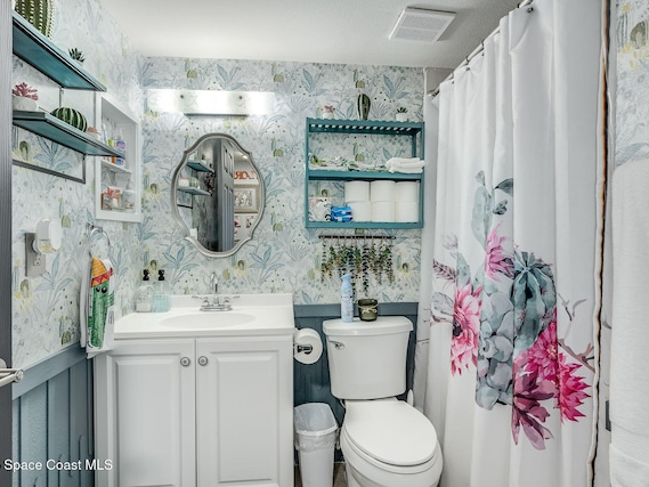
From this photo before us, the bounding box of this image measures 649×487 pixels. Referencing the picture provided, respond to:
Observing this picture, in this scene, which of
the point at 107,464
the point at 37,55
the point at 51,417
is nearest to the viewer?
the point at 37,55

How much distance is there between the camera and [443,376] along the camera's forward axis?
2.02m

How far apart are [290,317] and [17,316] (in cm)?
112

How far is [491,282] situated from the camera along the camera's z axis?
145cm

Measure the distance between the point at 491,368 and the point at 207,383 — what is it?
1153 millimetres

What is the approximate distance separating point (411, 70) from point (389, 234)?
38.2 inches

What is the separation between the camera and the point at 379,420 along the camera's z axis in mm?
1842

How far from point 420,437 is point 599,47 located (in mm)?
1507

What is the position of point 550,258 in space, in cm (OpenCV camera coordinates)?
(72, 5, 130)

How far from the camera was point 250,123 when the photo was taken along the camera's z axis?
2295 mm

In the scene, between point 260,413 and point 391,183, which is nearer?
point 260,413

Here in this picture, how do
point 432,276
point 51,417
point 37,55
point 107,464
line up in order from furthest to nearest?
point 432,276
point 107,464
point 51,417
point 37,55

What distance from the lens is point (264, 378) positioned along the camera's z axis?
178 cm

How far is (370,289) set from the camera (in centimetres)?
237

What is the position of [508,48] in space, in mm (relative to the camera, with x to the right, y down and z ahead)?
(633, -673, 1408)

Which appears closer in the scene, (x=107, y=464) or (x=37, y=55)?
(x=37, y=55)

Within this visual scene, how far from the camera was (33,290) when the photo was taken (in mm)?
1326

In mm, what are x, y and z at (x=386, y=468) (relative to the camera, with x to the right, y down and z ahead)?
(230, 841, 1526)

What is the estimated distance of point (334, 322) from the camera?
2.16m

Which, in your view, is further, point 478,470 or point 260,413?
point 260,413

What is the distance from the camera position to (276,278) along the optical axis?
2321 millimetres

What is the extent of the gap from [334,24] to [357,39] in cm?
19

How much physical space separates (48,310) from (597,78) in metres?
1.88
